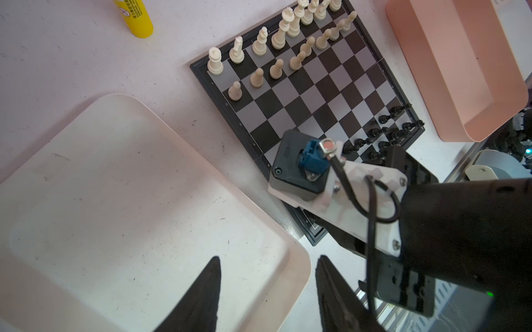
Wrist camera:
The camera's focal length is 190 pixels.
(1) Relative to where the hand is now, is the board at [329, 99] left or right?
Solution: right
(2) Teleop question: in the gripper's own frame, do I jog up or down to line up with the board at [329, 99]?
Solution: up
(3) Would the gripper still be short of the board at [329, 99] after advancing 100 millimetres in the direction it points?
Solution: yes
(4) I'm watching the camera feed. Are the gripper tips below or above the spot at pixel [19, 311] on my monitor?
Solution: above
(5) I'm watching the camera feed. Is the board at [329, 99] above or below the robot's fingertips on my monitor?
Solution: above
